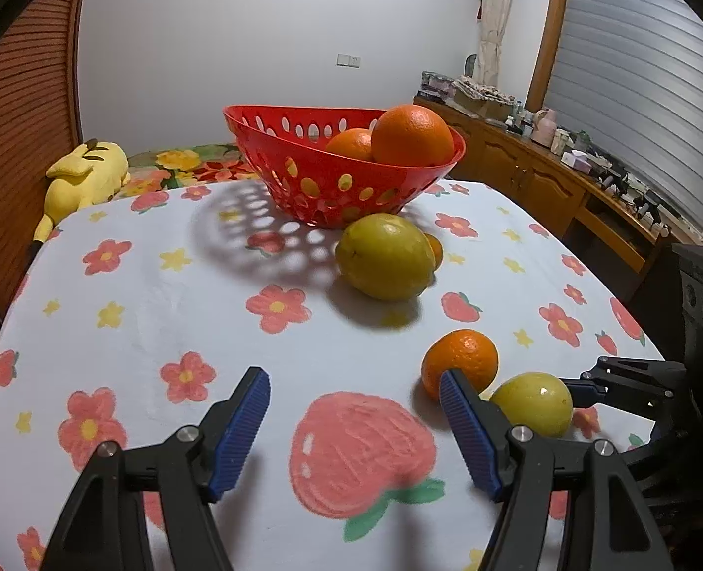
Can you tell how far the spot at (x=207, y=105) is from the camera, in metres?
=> Approx. 1.58 metres
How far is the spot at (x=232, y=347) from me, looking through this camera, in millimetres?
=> Approx. 176 millimetres
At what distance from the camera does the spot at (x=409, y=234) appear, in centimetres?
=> Approx. 20 centimetres
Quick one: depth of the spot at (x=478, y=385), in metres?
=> Approx. 0.15 metres
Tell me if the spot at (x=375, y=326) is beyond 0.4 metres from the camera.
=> No
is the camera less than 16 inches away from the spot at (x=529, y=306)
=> Yes
